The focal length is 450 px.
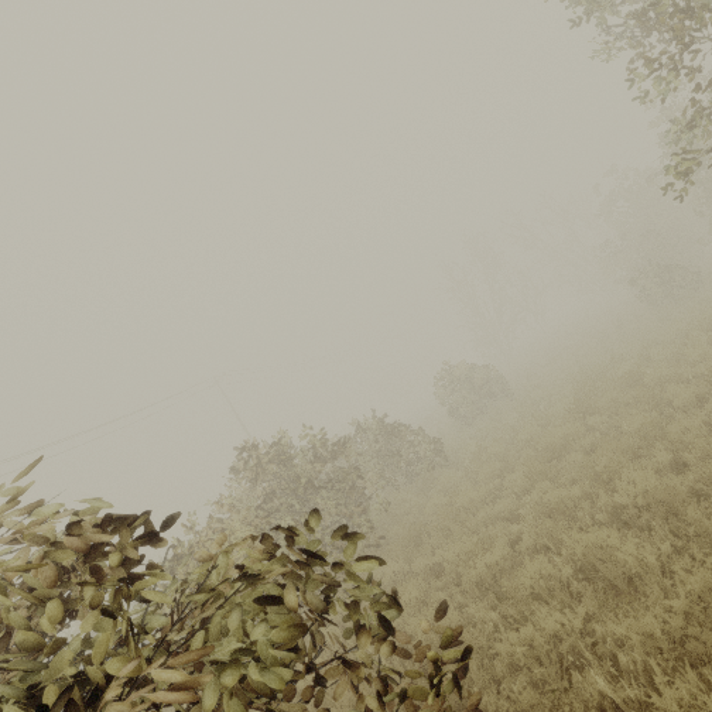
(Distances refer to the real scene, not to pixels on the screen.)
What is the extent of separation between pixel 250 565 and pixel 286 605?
0.38 meters

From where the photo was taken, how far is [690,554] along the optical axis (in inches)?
165

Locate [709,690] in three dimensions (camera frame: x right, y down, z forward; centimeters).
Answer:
(249, 235, 300)

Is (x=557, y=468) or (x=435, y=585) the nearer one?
(x=435, y=585)

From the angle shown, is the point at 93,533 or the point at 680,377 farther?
the point at 680,377

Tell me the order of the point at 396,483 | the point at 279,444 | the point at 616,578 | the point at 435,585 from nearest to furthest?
the point at 616,578 → the point at 435,585 → the point at 279,444 → the point at 396,483

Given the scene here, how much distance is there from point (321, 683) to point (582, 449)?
7.24m

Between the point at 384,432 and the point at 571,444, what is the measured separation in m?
6.24

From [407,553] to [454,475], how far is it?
2.81 m

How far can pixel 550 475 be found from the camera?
7.62m

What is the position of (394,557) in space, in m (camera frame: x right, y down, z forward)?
(0.76, 3.68, 8.26)

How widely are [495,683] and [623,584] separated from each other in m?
1.67

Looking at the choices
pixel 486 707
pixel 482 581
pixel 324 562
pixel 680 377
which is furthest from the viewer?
pixel 680 377

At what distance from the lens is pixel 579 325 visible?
28196mm

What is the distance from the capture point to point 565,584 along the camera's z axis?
15.5ft

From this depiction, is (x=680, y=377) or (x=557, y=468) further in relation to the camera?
(x=680, y=377)

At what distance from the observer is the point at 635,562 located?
4.07 m

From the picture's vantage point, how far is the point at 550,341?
106 ft

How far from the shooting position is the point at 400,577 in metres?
7.73

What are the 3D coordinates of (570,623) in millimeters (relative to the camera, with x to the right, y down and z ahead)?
(1958, 2429, 3975)

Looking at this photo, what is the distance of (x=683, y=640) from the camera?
3.38m
